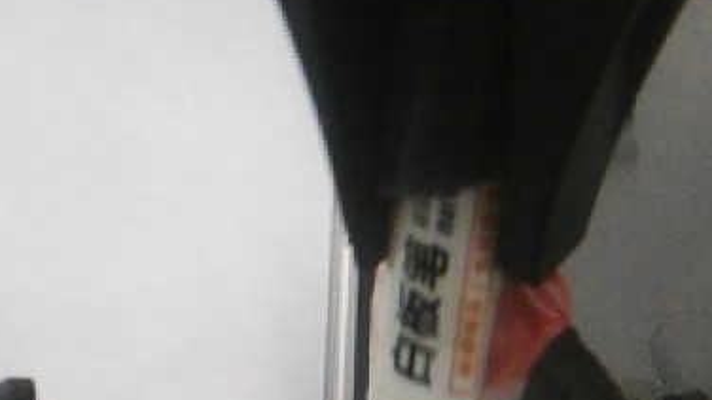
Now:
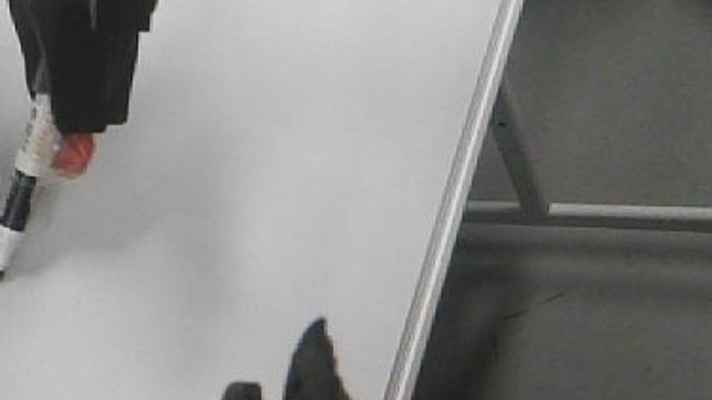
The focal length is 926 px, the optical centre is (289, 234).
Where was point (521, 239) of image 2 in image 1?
hidden
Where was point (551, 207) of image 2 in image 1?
hidden
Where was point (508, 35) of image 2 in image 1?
out of view
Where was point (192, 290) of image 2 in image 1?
out of view
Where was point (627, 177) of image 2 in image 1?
hidden
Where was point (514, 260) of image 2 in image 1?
hidden
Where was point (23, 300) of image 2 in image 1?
out of view
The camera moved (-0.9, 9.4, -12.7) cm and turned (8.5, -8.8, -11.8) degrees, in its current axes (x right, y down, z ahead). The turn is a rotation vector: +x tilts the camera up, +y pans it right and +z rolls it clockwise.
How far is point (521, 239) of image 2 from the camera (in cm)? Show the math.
Same point in image 1: hidden, so can't triangulate
Depth by eye ~ 140.9 cm
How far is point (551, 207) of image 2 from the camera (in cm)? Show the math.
Same point in image 1: hidden, so can't triangulate
Depth by eye ~ 133.8 cm
